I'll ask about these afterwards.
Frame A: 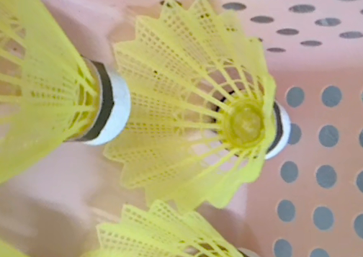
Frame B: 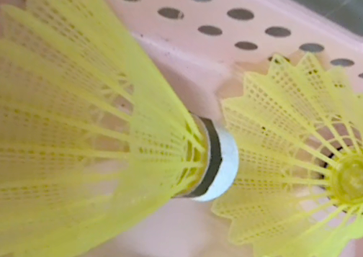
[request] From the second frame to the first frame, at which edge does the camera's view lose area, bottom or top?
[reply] Top
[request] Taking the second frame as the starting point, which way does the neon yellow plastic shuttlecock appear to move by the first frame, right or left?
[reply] Left
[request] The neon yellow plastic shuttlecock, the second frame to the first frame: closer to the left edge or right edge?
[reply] Left edge
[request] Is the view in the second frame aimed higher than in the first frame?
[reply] Yes
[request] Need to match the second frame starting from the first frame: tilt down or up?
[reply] Up
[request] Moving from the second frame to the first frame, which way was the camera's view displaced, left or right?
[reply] Right
